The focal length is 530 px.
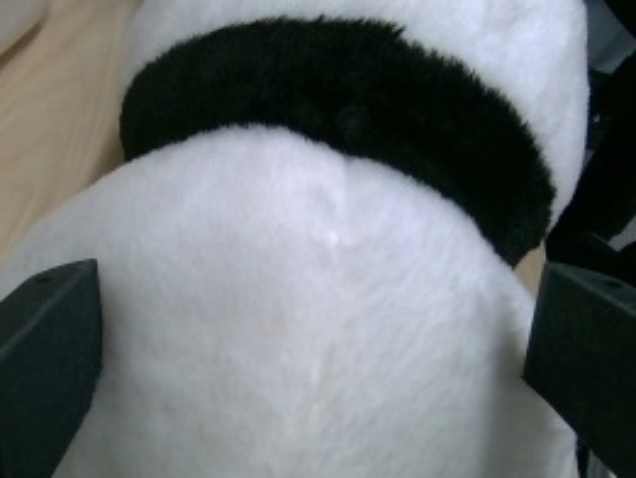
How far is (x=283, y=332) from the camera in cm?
9.0

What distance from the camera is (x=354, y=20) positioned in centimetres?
13.7

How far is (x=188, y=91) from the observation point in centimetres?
14.4

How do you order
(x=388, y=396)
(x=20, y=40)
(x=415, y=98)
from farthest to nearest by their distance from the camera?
(x=20, y=40)
(x=415, y=98)
(x=388, y=396)

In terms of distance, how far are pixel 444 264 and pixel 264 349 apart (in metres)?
0.04

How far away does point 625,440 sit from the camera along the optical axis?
0.08 m

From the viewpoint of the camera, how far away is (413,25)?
13.6cm

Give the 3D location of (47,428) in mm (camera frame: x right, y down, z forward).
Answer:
(-39, 27, 72)

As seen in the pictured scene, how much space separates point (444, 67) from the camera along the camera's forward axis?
0.14 meters

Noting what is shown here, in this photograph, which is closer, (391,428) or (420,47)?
(391,428)

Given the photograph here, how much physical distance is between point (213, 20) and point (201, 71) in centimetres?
1.6

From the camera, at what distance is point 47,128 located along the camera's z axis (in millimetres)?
231

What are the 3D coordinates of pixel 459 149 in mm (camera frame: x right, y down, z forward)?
(35, -22, 139)

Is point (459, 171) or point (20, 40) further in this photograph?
point (20, 40)

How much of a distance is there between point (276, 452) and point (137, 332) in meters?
0.03

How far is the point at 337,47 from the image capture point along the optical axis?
13.5 centimetres

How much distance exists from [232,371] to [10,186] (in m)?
0.17

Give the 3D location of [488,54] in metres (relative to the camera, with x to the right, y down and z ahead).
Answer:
(0.043, -0.047, 0.139)

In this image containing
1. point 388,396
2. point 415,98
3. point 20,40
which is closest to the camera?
point 388,396

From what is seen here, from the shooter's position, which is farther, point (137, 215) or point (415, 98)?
point (415, 98)

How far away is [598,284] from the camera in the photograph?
88 mm

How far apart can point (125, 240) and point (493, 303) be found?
0.07m
